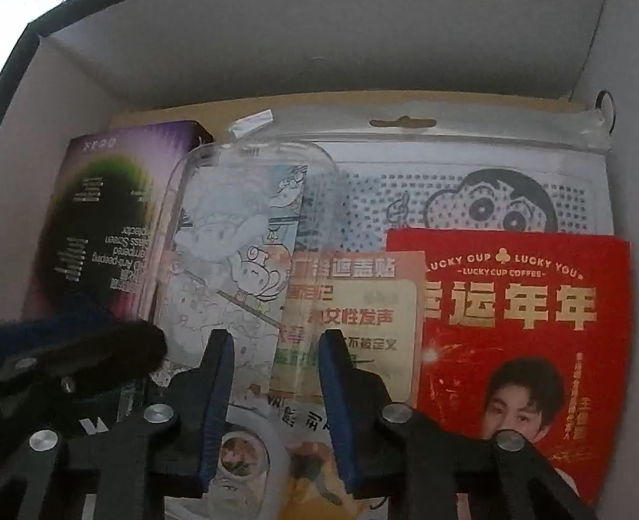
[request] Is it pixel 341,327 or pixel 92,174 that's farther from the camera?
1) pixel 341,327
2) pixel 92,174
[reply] 2)
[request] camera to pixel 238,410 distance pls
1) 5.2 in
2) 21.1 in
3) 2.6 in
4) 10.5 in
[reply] 1)
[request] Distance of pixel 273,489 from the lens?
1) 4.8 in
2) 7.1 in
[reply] 1)
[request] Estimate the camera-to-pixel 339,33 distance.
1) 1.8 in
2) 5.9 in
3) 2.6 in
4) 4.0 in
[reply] 2)
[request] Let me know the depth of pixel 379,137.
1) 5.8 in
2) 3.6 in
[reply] 1)
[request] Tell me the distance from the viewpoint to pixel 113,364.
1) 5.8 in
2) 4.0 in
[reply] 2)
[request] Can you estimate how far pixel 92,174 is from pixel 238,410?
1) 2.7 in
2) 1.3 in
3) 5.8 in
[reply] 3)
